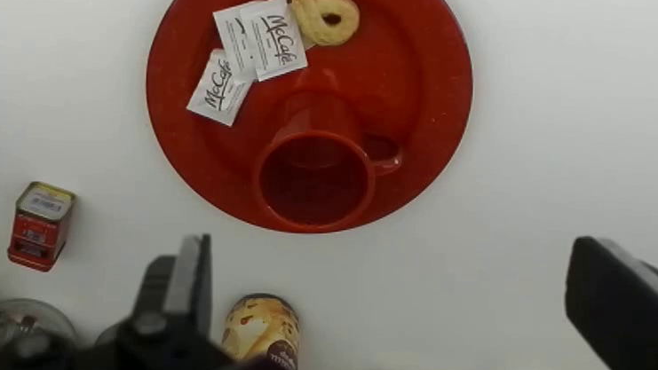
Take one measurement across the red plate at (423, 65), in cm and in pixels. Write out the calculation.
Actual size ≈ 24.6 cm
Opposite edges: (146, 90), (470, 75)
Size in pixels = sqrt((470 - 146)^2 + (90 - 75)^2) = 324 px
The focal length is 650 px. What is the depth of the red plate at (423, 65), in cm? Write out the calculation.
Distance from the camera = focal length * actual size / size in pixels = 650 * 24.6 / 324 = 49.4 cm
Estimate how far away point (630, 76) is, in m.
0.48
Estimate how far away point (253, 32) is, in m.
0.48
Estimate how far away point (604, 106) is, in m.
0.50
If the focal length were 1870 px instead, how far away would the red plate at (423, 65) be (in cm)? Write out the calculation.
Distance from the camera = focal length * actual size / size in pixels = 1870 * 24.6 / 324 = 142.0 cm
